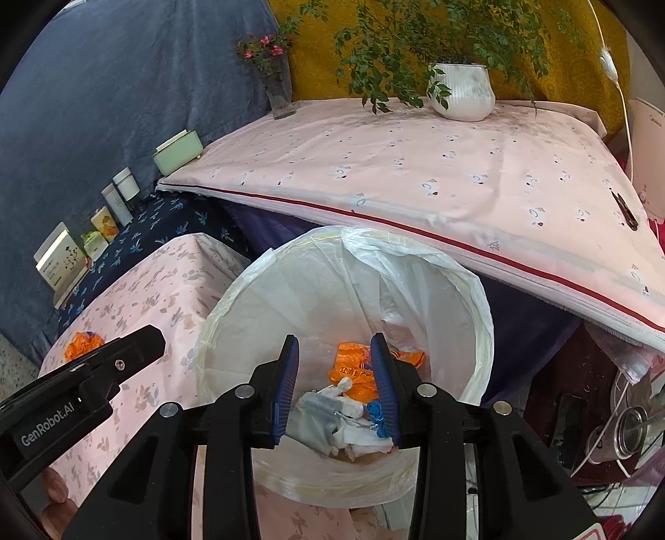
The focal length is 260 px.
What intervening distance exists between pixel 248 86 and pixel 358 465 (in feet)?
4.436

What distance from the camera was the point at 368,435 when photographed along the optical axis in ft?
0.893

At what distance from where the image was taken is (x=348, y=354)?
0.393 m

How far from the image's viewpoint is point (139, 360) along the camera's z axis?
10.0 centimetres

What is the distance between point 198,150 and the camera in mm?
782

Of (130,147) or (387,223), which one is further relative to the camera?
(130,147)

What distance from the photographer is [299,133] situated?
1.953 feet

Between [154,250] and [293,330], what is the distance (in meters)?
0.611

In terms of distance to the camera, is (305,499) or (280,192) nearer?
(305,499)

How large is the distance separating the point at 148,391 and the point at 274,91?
111.2cm

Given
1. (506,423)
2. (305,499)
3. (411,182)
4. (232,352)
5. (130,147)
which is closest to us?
(506,423)

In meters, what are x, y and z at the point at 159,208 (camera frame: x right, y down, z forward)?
(-0.633, -0.258, 0.754)

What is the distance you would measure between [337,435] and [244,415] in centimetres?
26.1

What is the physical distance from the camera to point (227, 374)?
0.223m

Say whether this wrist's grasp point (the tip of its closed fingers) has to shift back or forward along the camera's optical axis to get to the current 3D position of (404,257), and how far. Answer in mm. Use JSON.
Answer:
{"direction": "forward", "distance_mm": 118}

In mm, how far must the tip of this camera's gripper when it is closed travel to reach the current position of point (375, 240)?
157

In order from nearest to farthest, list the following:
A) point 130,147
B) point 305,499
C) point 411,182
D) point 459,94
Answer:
1. point 305,499
2. point 411,182
3. point 459,94
4. point 130,147

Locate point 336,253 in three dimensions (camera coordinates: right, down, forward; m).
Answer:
(0.003, -0.029, 0.286)

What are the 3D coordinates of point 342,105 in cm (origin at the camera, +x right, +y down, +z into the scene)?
(3.1, -63.0, 77.9)

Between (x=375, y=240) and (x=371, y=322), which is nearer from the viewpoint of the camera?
(x=375, y=240)

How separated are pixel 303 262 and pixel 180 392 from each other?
19.6cm

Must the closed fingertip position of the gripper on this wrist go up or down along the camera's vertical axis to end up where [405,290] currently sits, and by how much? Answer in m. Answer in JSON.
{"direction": "up", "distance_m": 0.025}

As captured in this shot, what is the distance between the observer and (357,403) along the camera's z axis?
30.0 centimetres

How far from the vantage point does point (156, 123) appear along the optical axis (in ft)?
2.334

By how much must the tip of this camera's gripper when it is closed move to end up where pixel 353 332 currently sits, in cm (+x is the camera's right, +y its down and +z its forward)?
(2.8, 4.3, 25.2)

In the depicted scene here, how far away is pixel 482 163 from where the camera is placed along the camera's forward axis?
29.1 centimetres

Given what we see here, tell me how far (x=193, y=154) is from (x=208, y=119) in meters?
0.254
